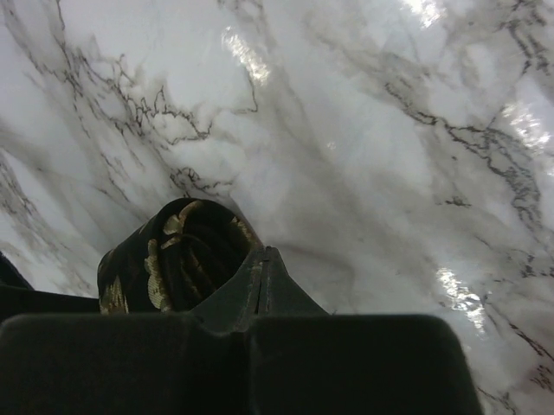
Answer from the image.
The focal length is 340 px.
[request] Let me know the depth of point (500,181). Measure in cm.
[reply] 11.2 cm
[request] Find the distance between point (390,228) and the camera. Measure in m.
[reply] 0.134 m
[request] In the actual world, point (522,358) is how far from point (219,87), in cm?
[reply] 16.3 cm
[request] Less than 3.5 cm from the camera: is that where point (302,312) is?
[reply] no
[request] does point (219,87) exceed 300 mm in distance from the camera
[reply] no
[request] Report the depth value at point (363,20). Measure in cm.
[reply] 11.1 cm
